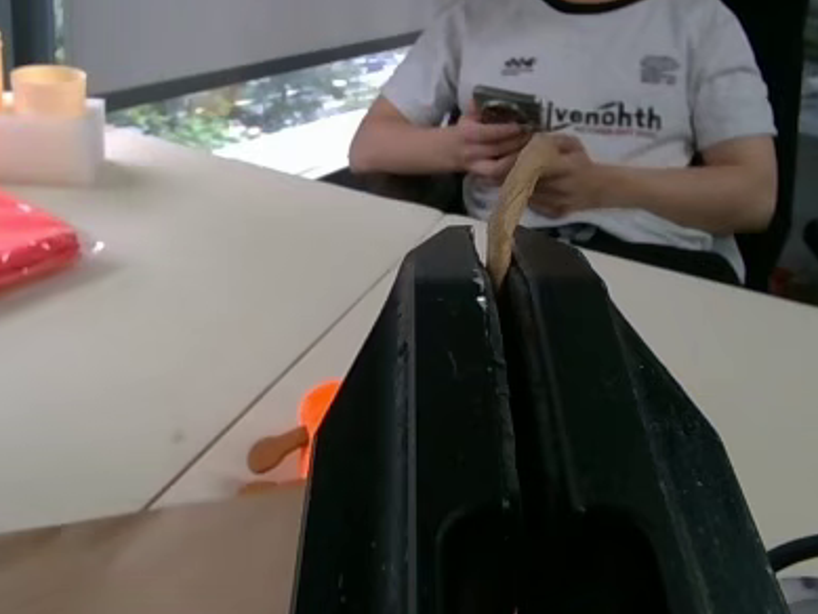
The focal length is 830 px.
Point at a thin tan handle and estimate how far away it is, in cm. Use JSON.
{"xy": [268, 453], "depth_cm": 38.8}
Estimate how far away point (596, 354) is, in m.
0.07
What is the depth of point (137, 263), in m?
0.59
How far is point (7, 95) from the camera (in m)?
0.73
